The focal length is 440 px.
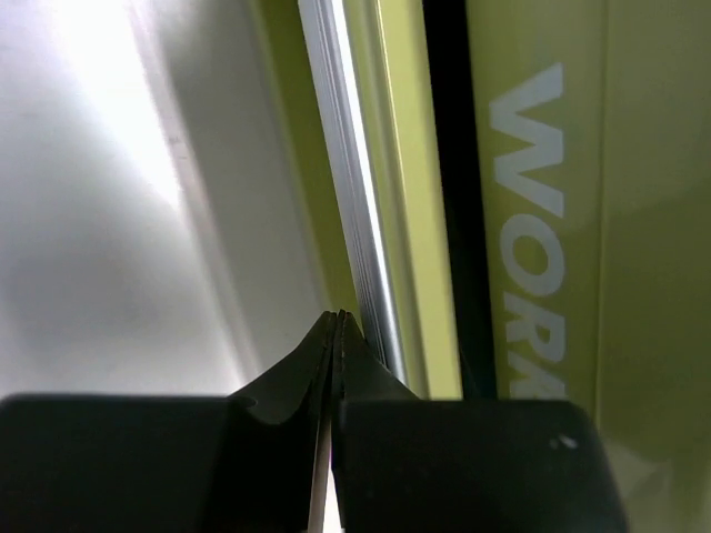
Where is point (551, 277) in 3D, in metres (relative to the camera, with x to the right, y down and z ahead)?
(0.039, 0.001, 0.085)

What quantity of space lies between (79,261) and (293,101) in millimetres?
120

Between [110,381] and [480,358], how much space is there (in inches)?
7.17

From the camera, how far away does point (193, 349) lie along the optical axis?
0.226 m

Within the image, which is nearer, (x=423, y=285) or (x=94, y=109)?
(x=423, y=285)

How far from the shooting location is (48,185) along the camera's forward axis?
0.584 ft

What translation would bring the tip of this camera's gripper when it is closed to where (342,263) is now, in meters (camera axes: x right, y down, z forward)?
(-0.001, -0.021, 0.079)

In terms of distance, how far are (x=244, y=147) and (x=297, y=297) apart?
0.277 ft

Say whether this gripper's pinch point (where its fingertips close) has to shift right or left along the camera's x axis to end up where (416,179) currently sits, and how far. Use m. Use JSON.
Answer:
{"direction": "right", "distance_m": 0.019}

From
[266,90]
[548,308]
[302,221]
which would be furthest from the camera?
[302,221]

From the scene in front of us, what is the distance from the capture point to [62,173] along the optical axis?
0.587 ft

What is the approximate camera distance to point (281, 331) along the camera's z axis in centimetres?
24.6

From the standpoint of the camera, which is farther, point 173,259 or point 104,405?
point 173,259

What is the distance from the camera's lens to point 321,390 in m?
0.085

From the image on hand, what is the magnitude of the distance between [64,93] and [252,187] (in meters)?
0.084

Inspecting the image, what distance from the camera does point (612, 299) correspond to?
7.5 cm

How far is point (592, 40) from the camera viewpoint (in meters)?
0.062

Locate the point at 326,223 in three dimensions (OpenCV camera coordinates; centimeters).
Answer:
(-1.5, -2.5, 21.9)

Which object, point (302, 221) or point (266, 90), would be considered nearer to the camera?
point (266, 90)

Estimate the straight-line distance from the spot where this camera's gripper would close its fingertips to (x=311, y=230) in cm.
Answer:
8.3

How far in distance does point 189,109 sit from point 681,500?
210 millimetres

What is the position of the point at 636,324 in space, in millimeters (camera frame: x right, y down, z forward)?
(47, 9, 73)

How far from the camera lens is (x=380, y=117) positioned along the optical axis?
0.087 meters

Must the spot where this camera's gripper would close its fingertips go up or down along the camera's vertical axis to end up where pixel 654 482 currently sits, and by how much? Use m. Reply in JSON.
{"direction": "down", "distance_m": 0.023}

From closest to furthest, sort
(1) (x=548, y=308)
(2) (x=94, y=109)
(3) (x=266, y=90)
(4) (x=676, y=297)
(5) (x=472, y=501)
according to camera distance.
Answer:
(5) (x=472, y=501) → (4) (x=676, y=297) → (1) (x=548, y=308) → (2) (x=94, y=109) → (3) (x=266, y=90)

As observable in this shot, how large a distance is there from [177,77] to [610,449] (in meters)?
0.204

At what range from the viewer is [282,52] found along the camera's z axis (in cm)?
19.3
